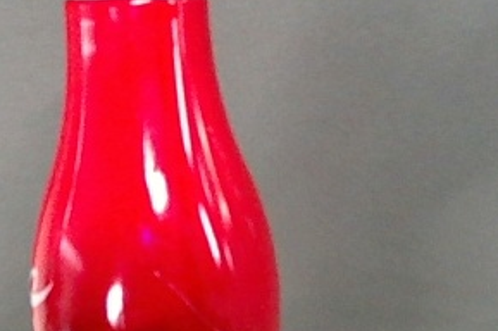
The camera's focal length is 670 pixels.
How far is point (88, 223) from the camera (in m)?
0.111
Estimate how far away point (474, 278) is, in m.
0.273
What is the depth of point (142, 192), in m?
0.109
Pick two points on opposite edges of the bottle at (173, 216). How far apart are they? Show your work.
Real span ≈ 4.0 cm
Edges: (40, 216), (264, 216)
Span in the image = 264 − 40 = 224 px
